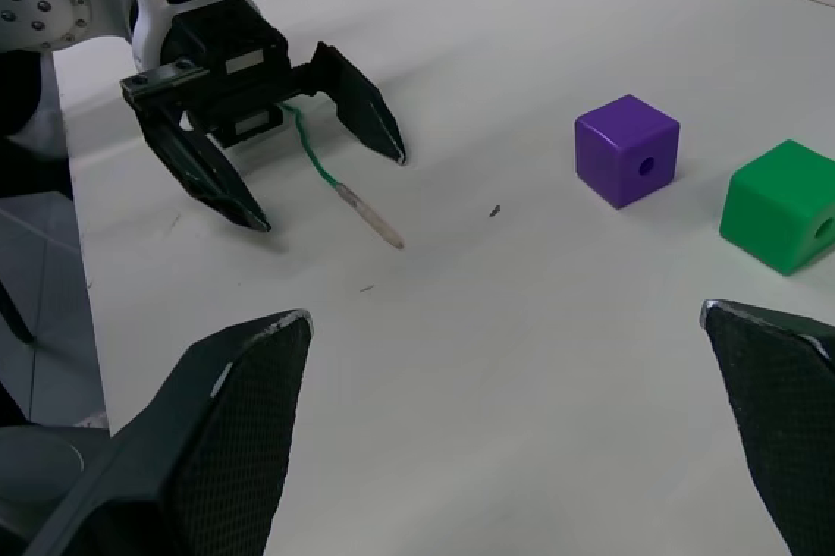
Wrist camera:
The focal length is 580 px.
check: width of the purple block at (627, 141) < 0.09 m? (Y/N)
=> Y
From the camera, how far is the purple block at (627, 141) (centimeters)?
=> 20.4 cm.
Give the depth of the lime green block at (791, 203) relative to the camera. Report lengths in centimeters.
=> The lime green block at (791, 203) sits about 17.2 cm away.
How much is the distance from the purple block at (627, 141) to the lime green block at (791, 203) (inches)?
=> Around 2.3 in, point to point.
